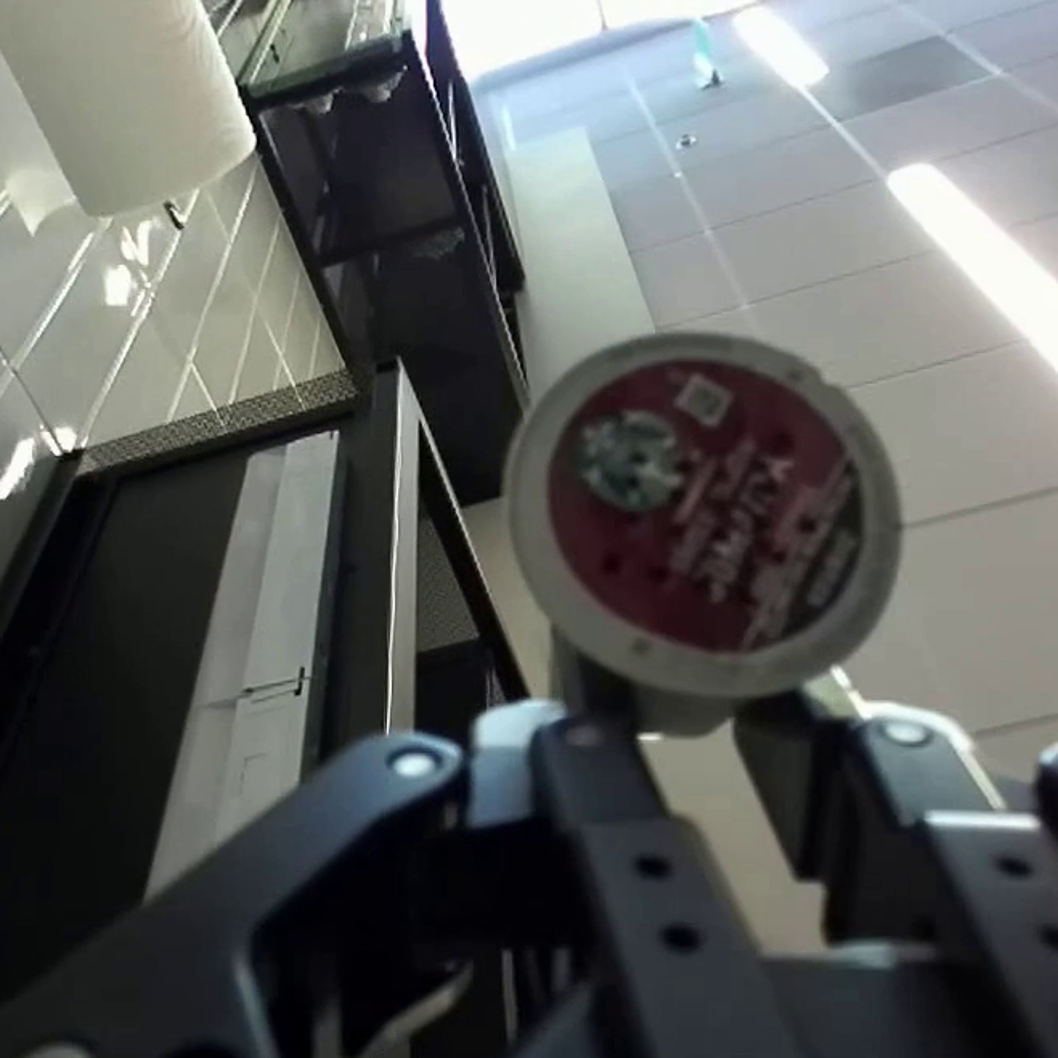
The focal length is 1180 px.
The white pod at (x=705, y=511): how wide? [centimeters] about 4.6 centimeters
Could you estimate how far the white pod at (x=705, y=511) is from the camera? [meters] about 0.137 meters
